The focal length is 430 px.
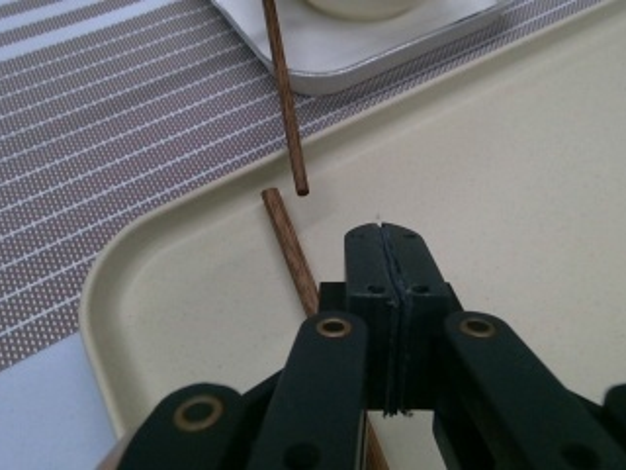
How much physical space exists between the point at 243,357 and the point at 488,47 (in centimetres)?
19.0

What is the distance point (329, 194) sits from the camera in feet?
0.551

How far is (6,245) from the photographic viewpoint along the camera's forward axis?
0.538ft

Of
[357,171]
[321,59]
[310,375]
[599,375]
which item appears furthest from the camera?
[321,59]

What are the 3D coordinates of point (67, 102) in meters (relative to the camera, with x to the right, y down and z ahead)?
(-0.112, -0.060, 0.199)

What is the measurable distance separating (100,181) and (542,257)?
0.578 feet

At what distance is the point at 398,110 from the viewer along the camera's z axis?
0.180 meters

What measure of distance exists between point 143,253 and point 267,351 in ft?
0.185

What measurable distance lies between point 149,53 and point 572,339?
0.731ft

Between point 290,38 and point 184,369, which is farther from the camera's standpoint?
point 290,38

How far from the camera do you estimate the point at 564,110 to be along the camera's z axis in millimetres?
188

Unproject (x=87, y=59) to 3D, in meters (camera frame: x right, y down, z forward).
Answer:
(-0.110, -0.086, 0.213)

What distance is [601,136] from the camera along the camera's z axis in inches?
7.09

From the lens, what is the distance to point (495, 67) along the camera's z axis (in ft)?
0.634

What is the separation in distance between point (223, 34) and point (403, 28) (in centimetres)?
9.3

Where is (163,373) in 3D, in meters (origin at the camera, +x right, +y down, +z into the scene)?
(-0.047, 0.044, 0.138)

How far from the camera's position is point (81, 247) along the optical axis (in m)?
0.163

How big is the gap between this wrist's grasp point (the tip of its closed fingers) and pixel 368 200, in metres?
0.058

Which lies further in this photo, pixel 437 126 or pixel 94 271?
pixel 437 126

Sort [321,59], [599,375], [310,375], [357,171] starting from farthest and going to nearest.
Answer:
[321,59] > [357,171] > [599,375] > [310,375]

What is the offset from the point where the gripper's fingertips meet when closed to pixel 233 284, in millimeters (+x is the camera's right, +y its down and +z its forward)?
(-43, 10, 39)

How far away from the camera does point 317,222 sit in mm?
163

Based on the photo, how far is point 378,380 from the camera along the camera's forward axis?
0.079m

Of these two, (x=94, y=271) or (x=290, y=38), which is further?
(x=290, y=38)

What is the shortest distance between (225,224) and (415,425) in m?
0.096

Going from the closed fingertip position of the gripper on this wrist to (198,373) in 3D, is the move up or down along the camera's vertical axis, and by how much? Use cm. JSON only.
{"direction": "down", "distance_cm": 3.7}

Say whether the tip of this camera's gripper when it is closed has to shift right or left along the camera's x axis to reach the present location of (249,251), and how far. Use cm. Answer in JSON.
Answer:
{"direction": "left", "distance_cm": 3.9}
